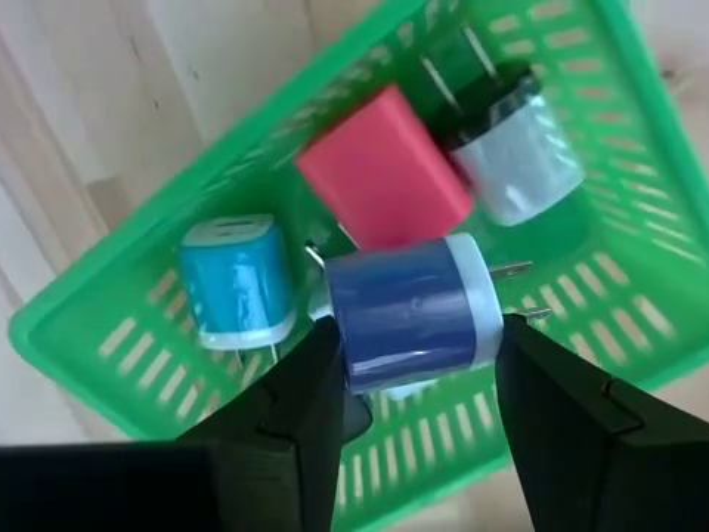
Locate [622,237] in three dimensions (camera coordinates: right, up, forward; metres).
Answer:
(0.082, 0.009, 0.141)

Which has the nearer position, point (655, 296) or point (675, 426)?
point (675, 426)

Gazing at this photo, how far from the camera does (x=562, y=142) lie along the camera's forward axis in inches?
4.71

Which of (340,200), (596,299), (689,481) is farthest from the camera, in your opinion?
(596,299)

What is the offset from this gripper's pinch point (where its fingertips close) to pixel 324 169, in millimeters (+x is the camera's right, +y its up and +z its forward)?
(-25, 42, 13)

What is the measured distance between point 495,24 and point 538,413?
10.0 centimetres

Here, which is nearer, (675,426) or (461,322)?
(675,426)

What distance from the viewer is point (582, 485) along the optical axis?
65 mm

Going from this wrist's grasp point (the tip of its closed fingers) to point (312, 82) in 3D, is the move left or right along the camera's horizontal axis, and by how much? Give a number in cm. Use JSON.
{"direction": "left", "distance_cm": 2.5}

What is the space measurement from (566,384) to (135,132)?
5.71 inches

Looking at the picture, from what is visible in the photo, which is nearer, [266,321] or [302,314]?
[266,321]

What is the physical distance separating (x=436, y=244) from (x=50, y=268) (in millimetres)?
146

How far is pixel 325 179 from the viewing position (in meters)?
0.12

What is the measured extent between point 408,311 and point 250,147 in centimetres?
4.7

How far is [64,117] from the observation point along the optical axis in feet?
0.51

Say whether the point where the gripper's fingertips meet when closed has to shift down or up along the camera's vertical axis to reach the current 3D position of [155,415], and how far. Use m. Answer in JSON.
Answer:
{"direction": "down", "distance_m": 0.025}

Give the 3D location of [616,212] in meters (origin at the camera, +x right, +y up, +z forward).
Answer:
(0.077, 0.016, 0.135)

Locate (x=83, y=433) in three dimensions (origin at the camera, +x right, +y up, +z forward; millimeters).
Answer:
(-116, -72, 214)

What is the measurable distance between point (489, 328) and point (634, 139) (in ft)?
0.18

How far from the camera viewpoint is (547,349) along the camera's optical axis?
0.275 feet

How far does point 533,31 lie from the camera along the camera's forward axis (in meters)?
0.11

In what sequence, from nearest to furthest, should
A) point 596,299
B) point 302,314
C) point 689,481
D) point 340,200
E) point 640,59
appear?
1. point 689,481
2. point 640,59
3. point 340,200
4. point 596,299
5. point 302,314

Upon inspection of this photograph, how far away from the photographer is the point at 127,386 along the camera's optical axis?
0.447 feet

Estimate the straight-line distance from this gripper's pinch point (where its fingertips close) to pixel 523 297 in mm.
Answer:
70

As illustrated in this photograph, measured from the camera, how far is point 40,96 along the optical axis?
0.15 m

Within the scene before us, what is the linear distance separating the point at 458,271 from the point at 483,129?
0.04 meters

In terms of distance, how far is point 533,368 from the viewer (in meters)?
0.08
